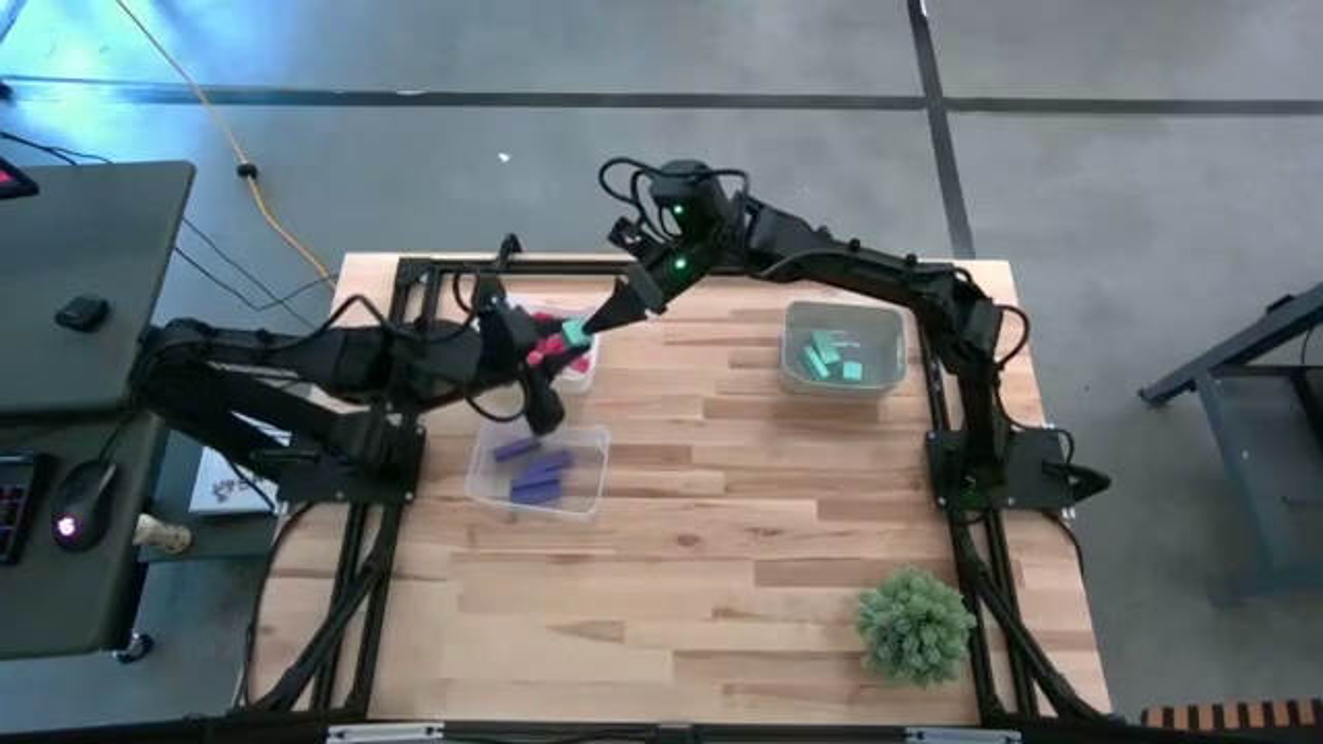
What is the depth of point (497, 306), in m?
0.67
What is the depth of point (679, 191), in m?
0.70
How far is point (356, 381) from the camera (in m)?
0.64
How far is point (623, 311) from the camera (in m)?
0.75
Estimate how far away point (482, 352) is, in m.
0.70
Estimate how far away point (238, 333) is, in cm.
66.5
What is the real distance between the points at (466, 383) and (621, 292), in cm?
19.6
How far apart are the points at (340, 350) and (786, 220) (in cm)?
48.7
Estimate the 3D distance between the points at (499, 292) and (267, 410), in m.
0.33
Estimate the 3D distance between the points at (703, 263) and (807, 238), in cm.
12.0
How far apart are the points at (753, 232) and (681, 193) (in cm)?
9.3
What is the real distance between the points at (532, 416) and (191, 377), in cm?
35.1
